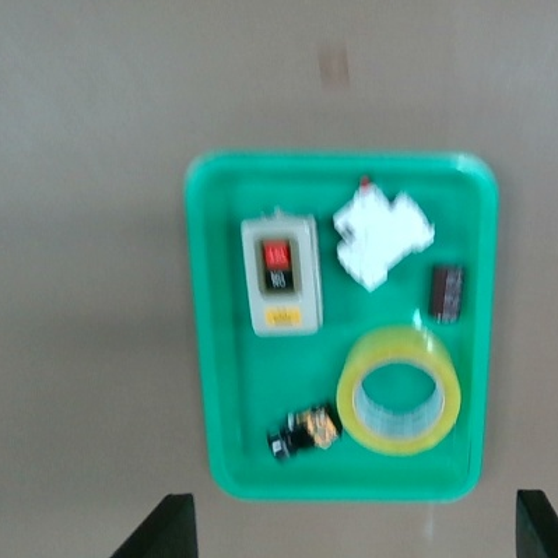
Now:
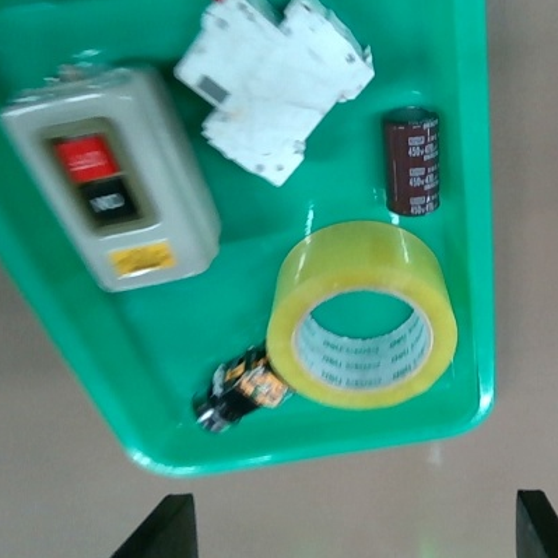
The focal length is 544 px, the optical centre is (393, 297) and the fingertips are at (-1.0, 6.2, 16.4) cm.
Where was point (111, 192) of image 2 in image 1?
[280, 276]
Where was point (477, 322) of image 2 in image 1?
[474, 403]
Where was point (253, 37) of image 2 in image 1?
[375, 209]
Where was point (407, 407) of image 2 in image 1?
[417, 464]
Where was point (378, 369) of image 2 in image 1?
[402, 426]
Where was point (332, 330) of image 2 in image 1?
[374, 399]
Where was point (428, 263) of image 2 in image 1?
[447, 357]
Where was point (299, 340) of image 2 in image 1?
[356, 392]
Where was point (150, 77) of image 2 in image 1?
[315, 221]
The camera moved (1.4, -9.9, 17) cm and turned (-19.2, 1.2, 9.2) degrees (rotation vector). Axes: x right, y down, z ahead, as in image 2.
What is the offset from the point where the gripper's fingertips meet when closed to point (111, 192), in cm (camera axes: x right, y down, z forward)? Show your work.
In image 1: (280, 276)
Lens distortion: small
With the camera's turn undone = (280, 276) rotated by (19.2, -1.2, -9.2) degrees = (243, 105)
Disparity in x = 243 - 111 = 132 px
Pixels from centre = 243 - 393 = -150 px
Depth = (focal length * move right - pixels from centre * move ahead) / disparity = (544 * 1.4 - (-150) * 17) / 132 = (761.6 - (-2550)) / 132 = 3311.6 / 132 = 25.1 cm
Right of the camera = (x - centre x) * depth / focal length = (111 - 393) * 25.1 / 544 = -13.0 cm
Down from the camera = (y - centre y) * depth / focal length = (192 - 297) * 25.1 / 544 = -4.8 cm
From the fingertips = (right, down, depth) - fingertips = (-13.0, -4.8, 25.1) - (-1.0, 6.2, 16.4) = (-12.0, -11.0, 8.7) cm
Between the fingers? no
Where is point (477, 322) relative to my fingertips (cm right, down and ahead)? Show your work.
In image 1: (474, 403)
Lens distortion: small
With the camera's turn undone = (474, 403) rotated by (19.2, -1.2, -9.2) degrees = (463, 206)
Disparity in y = 206 - 322 = -116 px
Pixels from centre = 206 - 297 = -91 px
Depth = (focal length * move down - pixels from centre * move ahead) / disparity = (544 * (-9.9) - (-91) * 17) / (-116) = (-5385.6 - (-1547)) / (-116) = -3838.6 / (-116) = 33.1 cm
Right of the camera = (x - centre x) * depth / focal length = (477 - 393) * 33.1 / 544 = 5.1 cm
Down from the camera = (y - centre y) * depth / focal length = (322 - 297) * 33.1 / 544 = 1.5 cm
From the fingertips = (right, down, depth) - fingertips = (5.1, 1.5, 33.1) - (-1.0, 6.2, 16.4) = (6.1, -4.7, 16.7) cm
Between the fingers? no
